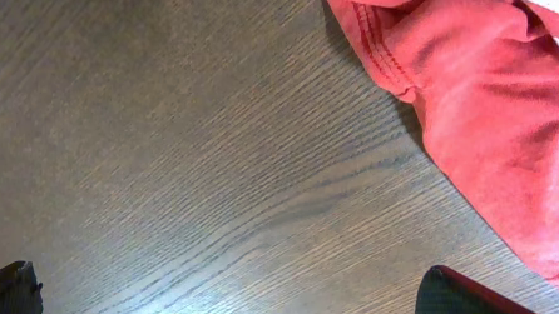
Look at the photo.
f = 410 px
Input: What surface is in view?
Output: It is a dark brown surface with a wood grain.
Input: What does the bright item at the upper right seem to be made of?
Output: It seems to be made of soft fabric.
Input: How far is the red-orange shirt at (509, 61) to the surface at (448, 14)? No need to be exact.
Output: Taking depth into account, the red-orange shirt at (509, 61) and the surface at (448, 14) are 43 mm apart.
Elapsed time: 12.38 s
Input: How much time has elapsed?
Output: 12.38 s have elapsed.
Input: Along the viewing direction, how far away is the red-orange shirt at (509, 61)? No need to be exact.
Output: The camera sees the red-orange shirt at (509, 61) at a depth of 195 mm.
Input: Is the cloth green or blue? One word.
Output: Red
